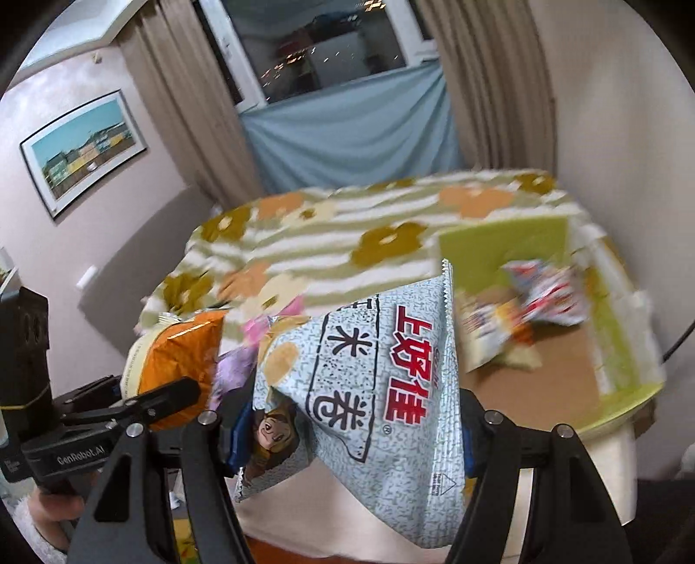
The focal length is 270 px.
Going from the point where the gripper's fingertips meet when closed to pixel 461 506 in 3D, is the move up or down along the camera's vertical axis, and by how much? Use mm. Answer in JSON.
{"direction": "down", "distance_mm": 26}

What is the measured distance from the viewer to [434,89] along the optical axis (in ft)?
3.472

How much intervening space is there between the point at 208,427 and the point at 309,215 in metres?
1.176

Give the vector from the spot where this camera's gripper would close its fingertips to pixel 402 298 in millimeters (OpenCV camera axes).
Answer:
(18, -35, -34)

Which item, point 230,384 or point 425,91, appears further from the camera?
point 425,91

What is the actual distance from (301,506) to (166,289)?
100.1 cm

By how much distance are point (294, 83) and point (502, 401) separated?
1.703 metres

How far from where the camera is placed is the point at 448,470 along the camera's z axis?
0.199 feet

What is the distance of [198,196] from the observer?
56.54 inches

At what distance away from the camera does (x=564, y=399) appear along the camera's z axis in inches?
9.34

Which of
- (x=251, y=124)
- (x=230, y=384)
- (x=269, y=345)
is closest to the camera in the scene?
(x=269, y=345)

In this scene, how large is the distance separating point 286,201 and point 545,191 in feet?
4.114

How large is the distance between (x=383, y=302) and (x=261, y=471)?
76 millimetres

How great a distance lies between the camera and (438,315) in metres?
0.092

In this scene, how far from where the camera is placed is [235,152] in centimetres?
128.3

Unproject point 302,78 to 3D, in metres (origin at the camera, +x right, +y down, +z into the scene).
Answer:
(-0.265, -1.247, 1.140)

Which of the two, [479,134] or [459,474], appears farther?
[479,134]

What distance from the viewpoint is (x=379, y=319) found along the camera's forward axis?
8.7cm

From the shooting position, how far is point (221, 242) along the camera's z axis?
1.191 m

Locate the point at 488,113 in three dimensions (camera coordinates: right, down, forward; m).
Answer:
(0.689, -0.892, 0.948)

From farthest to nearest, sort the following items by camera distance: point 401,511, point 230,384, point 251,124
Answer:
point 251,124 → point 230,384 → point 401,511

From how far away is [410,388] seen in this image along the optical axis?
0.074 m

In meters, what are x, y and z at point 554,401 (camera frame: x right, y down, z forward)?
(0.262, 0.136, 0.243)

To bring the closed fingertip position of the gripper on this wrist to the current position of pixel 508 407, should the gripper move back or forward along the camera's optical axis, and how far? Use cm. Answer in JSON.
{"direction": "forward", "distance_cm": 14.0}

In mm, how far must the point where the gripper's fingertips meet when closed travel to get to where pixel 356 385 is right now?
57

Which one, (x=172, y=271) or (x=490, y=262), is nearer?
(x=490, y=262)

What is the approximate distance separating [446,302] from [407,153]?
1.550m
